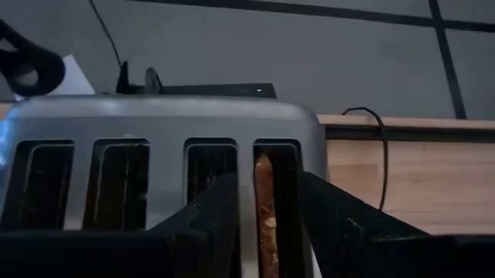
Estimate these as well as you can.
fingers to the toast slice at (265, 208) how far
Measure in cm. approx. 5.7 centimeters
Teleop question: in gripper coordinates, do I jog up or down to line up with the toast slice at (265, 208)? down
